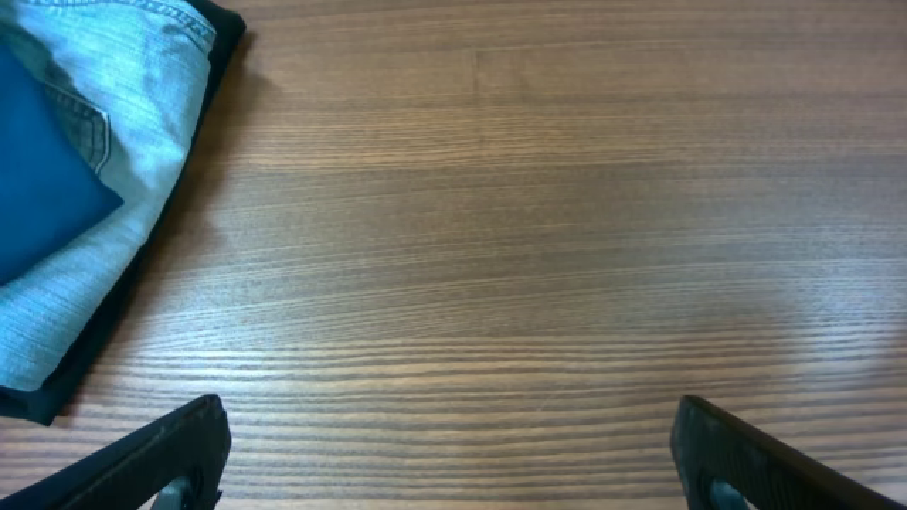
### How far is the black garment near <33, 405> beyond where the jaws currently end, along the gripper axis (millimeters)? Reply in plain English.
Moving straight along its axis, the tool tip reaches the level of the black garment near <33, 405> after 113 mm.

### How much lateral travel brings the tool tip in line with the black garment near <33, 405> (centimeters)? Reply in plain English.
Lining my fingers up with the black garment near <33, 405> takes a sideways move of 22.6 cm left.

